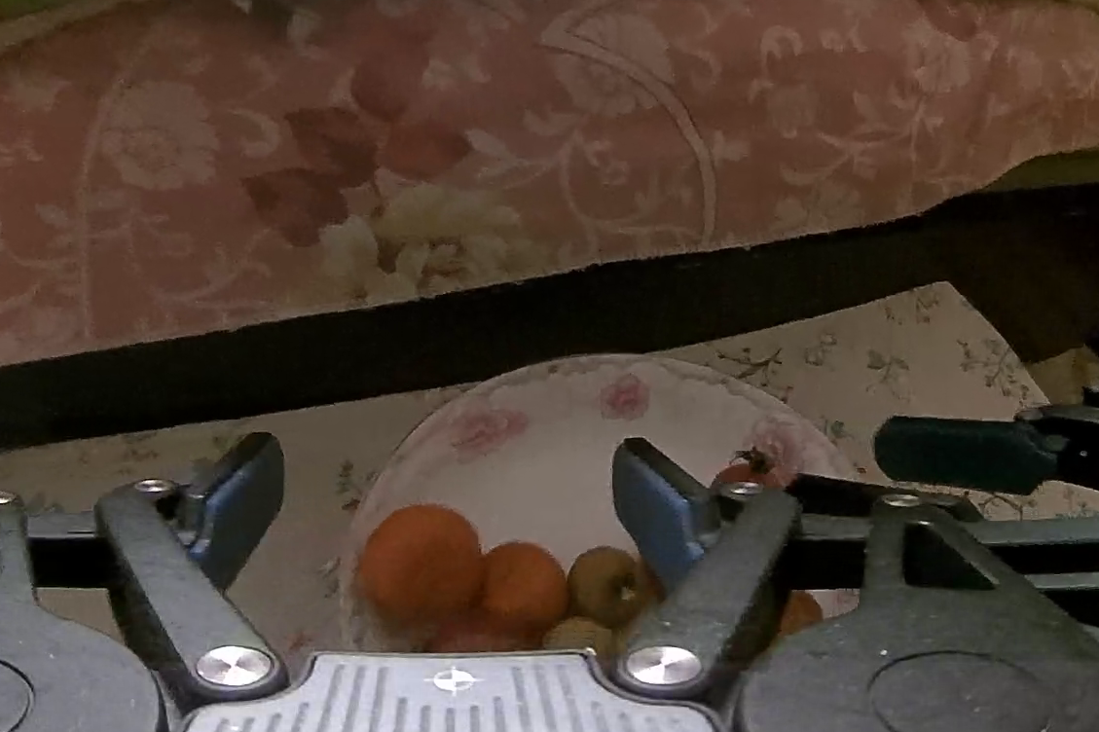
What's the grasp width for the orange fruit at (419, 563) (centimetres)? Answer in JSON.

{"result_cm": 3.7}

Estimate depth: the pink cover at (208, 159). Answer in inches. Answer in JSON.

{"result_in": 9.4}

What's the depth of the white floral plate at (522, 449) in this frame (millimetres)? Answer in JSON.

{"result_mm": 266}

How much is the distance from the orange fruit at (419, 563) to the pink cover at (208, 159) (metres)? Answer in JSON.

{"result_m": 0.150}

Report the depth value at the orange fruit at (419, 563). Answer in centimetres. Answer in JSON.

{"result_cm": 20.0}

